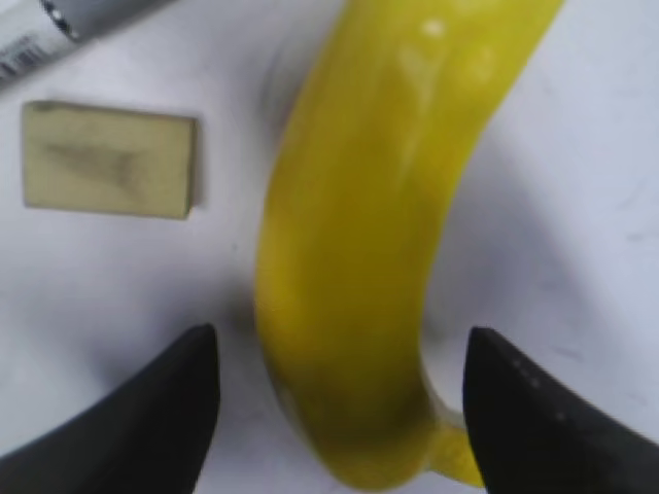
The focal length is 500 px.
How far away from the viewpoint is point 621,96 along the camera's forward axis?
126 mm

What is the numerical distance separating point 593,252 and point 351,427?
7.9cm

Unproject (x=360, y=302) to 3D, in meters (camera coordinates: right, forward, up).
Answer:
(0.007, 0.109, -0.016)

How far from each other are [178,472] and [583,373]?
115 mm

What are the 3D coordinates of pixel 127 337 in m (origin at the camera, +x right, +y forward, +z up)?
(-0.050, 0.125, -0.027)

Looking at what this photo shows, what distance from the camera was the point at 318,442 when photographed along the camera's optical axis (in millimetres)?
117

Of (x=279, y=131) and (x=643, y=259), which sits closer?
(x=279, y=131)

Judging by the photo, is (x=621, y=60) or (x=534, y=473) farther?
(x=621, y=60)

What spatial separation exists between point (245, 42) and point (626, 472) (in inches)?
3.98

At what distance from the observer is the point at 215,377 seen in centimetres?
11.6

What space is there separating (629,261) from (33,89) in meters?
0.152

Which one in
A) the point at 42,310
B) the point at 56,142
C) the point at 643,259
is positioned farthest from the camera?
the point at 643,259

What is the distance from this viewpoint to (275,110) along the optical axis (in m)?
0.115

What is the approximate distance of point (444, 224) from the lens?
4.87 inches

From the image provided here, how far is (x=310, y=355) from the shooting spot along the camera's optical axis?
0.110 m

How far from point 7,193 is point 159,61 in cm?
4.4

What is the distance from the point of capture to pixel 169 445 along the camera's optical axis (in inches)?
3.55

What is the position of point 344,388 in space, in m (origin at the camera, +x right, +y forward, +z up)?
(0.003, 0.114, -0.036)

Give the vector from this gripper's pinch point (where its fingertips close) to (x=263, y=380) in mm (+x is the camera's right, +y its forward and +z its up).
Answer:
(-20, 14, -5)

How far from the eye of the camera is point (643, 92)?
0.414 feet

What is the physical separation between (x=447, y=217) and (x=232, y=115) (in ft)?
0.190

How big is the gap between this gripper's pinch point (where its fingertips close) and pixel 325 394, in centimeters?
0.8

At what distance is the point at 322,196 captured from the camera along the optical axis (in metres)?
0.102

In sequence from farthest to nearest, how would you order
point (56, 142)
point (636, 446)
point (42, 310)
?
point (42, 310) → point (56, 142) → point (636, 446)

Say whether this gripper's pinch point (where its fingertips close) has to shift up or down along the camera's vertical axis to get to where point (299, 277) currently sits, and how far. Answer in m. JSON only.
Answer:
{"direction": "up", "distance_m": 0.025}

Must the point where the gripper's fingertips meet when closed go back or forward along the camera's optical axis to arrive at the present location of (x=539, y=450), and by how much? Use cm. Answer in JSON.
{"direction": "back", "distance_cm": 3.8}
